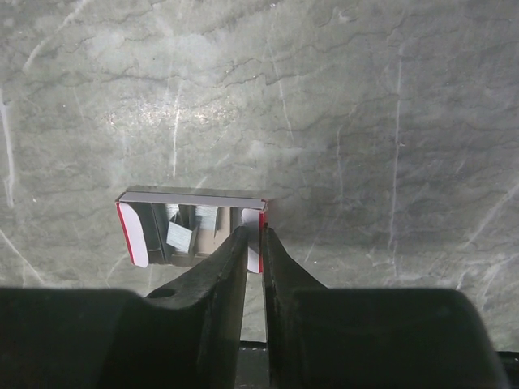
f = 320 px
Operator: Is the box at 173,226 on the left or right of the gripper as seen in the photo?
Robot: left
